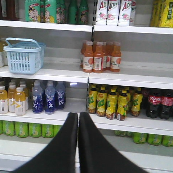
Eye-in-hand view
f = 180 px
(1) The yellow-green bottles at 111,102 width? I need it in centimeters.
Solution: 6.2 centimeters
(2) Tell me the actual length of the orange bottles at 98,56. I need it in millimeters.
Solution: 196 millimeters
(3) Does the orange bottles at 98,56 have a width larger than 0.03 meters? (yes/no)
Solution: yes
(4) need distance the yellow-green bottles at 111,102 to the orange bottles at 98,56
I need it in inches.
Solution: 12.2 inches
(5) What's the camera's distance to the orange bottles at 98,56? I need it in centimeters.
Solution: 112.4 centimeters
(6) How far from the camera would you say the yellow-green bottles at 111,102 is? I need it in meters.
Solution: 1.147 meters
